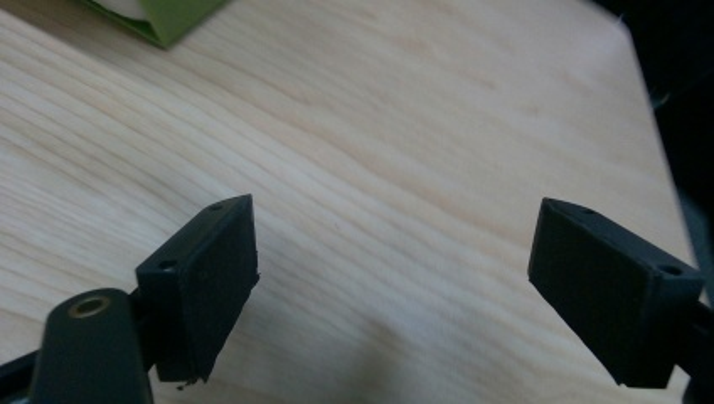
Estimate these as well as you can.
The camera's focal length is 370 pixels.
Quick one: the spot at (x=322, y=330) nearer the lens than the spot at (x=233, y=41)? Answer: Yes
what is distance of the spot at (x=356, y=302) to the camera
In centimetres, please. Leave out the unit. Answer: 12.4
Depth estimate for the spot at (x=666, y=371), please. In centimetres, please. Leave out the unit. Answer: 6.7
Which one's nearer, the spot at (x=258, y=120) or the spot at (x=287, y=233)? Answer: spot at (x=287, y=233)
Guess how far the spot at (x=447, y=305) is from the lens. In centimetres, please. Leave out the unit. Answer: 13.5
